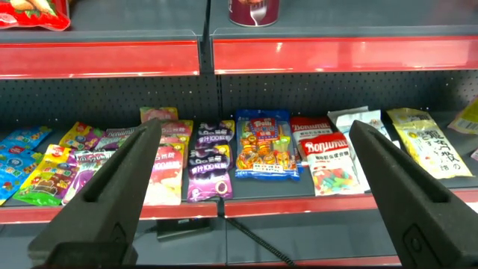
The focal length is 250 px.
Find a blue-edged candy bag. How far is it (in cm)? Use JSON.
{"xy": [266, 158], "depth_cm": 63.1}
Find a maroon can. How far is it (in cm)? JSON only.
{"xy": [252, 13], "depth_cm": 29.2}
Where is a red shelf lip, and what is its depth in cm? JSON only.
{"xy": [397, 53], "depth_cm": 29.5}
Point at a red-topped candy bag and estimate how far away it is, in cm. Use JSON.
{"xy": [24, 13], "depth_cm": 29.6}
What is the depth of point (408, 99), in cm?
77.5
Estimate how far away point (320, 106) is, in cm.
76.9
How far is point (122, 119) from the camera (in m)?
0.761
